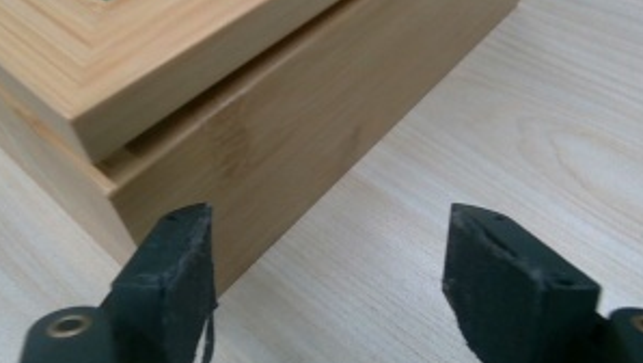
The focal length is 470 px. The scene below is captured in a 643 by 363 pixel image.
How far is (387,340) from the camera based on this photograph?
14.7 cm

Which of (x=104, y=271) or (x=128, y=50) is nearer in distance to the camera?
(x=128, y=50)

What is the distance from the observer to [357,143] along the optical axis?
6.98 inches

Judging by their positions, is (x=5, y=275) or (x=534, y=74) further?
(x=534, y=74)

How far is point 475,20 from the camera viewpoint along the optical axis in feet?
0.701

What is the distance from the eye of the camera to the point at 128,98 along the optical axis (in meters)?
0.079

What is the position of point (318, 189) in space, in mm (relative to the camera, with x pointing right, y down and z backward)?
(-1, 3, -172)

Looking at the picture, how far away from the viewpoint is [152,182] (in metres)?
0.096

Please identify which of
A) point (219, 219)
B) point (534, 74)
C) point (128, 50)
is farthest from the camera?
point (534, 74)

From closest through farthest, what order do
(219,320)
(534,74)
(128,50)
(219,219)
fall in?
(128,50), (219,219), (219,320), (534,74)

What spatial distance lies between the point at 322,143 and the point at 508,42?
0.448ft

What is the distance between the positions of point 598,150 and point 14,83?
204 millimetres

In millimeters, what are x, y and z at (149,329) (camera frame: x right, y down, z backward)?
(-24, 21, -63)

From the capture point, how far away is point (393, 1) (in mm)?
140

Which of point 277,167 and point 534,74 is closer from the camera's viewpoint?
point 277,167

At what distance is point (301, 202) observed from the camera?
0.541ft

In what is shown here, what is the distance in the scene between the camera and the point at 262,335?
0.478 feet

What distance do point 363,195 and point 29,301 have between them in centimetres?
12.3

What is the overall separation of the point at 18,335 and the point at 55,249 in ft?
0.104

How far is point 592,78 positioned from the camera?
0.224 meters

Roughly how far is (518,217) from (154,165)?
0.136 m

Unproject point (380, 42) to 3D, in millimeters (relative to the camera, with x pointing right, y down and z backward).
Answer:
(18, -43, -148)
